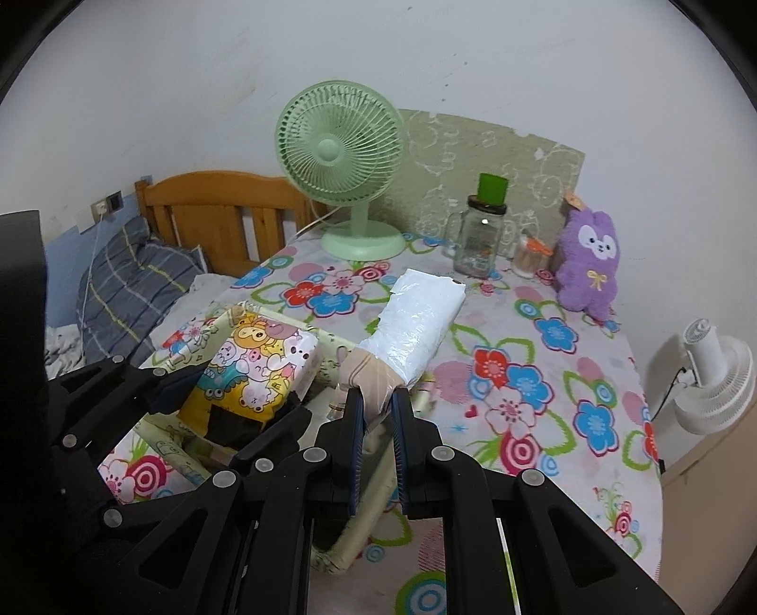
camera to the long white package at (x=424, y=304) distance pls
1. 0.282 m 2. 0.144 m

2

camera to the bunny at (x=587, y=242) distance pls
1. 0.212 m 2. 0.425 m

2

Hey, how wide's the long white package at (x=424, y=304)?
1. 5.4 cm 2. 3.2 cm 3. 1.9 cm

2

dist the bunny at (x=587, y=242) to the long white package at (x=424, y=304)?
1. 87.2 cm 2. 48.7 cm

2

